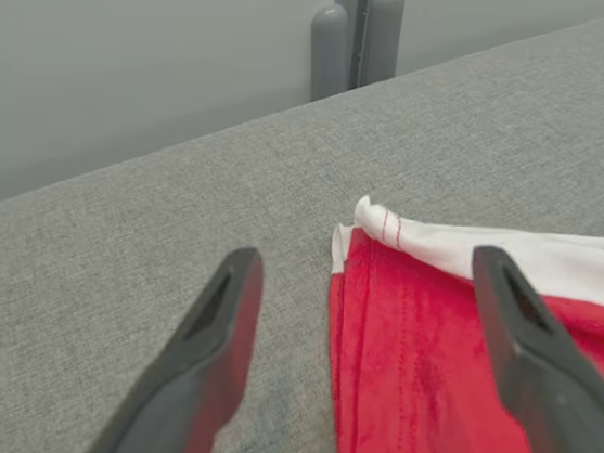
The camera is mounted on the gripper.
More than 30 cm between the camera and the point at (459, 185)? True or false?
false
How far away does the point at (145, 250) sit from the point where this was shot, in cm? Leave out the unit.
21.2
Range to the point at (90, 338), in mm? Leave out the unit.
187
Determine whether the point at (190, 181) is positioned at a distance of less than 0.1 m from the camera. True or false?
false
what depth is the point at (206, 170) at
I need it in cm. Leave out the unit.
24.5
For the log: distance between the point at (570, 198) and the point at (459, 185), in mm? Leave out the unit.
52
